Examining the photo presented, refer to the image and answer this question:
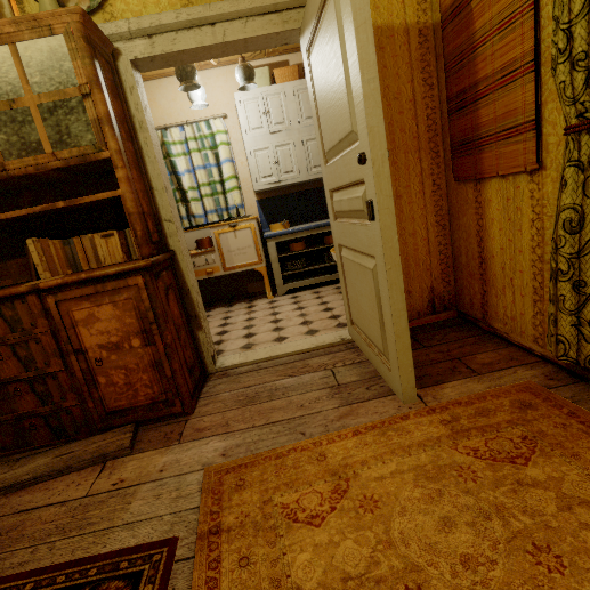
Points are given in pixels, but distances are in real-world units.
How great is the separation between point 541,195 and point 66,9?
8.12ft

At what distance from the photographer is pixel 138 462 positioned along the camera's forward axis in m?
1.81

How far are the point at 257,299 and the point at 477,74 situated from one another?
11.2ft

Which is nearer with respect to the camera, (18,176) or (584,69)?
(584,69)

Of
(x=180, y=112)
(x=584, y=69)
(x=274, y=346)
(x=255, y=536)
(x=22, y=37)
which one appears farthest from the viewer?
(x=180, y=112)

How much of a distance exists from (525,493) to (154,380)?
6.06 ft

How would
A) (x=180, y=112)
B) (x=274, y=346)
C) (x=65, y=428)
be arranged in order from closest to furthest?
1. (x=65, y=428)
2. (x=274, y=346)
3. (x=180, y=112)

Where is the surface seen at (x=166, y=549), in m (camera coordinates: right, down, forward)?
(-0.46, 0.91, 1.26)

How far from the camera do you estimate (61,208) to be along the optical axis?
6.71ft

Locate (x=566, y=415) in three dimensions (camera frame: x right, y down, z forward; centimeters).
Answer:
(114, 51, 154)

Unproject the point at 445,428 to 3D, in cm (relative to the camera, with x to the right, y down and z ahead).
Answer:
(66, 59, 161)

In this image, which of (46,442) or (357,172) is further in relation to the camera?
(46,442)

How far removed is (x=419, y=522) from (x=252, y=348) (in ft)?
6.81

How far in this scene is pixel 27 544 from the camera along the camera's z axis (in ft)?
4.64

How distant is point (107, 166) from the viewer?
219 centimetres

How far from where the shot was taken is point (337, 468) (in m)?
1.49

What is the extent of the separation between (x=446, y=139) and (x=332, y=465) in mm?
2232

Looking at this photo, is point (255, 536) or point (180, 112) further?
point (180, 112)

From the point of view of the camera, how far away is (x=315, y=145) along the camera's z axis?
4544 millimetres

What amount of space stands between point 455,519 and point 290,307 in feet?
10.1

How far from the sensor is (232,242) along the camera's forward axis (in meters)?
4.53

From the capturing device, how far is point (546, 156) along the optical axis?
176 centimetres

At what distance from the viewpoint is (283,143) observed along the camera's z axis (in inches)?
177
